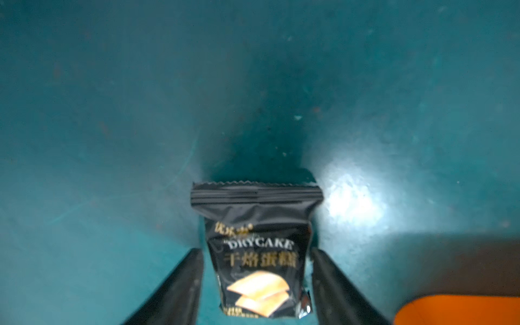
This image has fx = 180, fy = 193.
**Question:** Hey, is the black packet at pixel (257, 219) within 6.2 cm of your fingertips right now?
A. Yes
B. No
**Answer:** A.

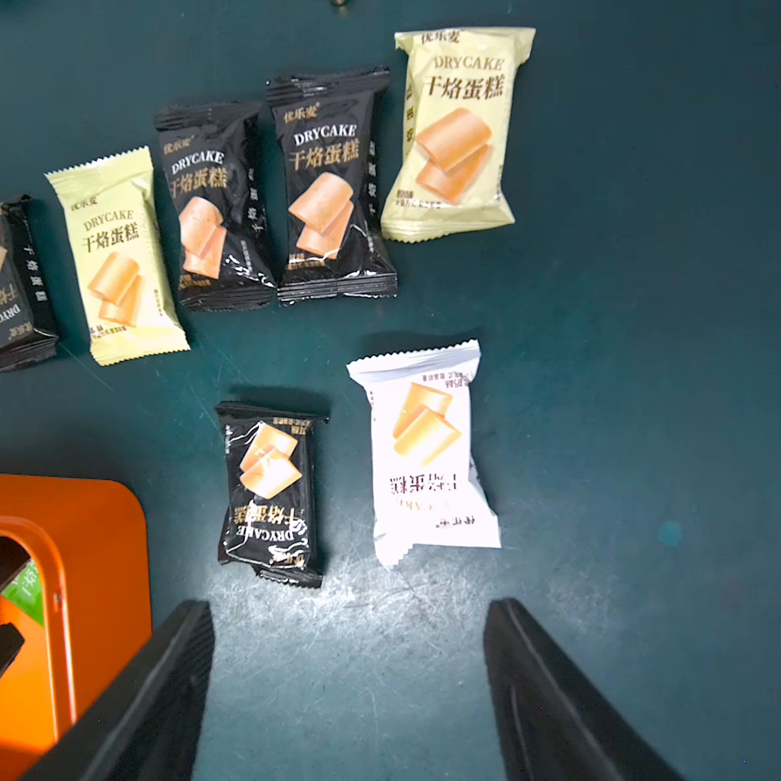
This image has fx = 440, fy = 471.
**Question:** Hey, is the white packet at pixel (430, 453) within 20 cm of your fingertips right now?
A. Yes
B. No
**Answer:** A.

